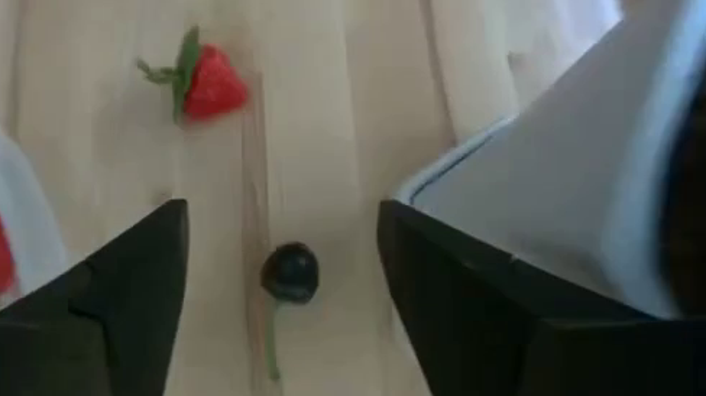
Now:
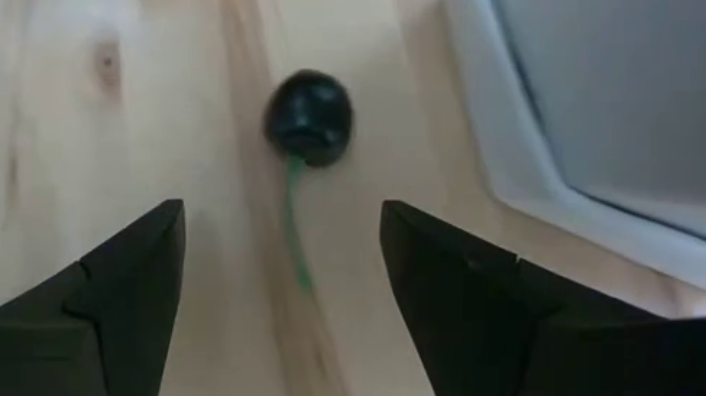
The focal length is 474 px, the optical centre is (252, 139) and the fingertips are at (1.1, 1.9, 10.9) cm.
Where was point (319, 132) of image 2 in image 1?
[296, 286]
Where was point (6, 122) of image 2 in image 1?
[95, 233]
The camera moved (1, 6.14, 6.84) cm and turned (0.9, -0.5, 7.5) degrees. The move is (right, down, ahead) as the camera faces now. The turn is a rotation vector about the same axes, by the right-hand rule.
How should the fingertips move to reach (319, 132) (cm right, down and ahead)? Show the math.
In image 1: (296, 286)
Lens distortion: small
Without the rotation = (296, 286) rotated by (-0.9, 0.5, -7.5) degrees = (320, 287)
Parallax in y = 287 − 132 = 155 px
Pixels from centre = 287 − 139 = 148 px
Depth = (focal length × move down − pixels from centre × move ahead) ÷ parallax = (474 × 6.14 − 148 × 6.84) ÷ 155 = (2910.36 − 1012.32) ÷ 155 = 1898.04 ÷ 155 = 12.2 cm
Right of the camera = (x − centre x) × depth ÷ focal length = (319 − 252) × 12.2 ÷ 474 = 1.7 cm
Down from the camera = (y − centre y) × depth ÷ focal length = (132 − 139) × 12.2 ÷ 474 = -0.2 cm
From the fingertips = (right, down, depth) − fingertips = (1.7, -0.2, 12.2) − (1.1, 1.9, 10.9) = (0.6, -2.1, 1.3) cm
Between the fingers? no
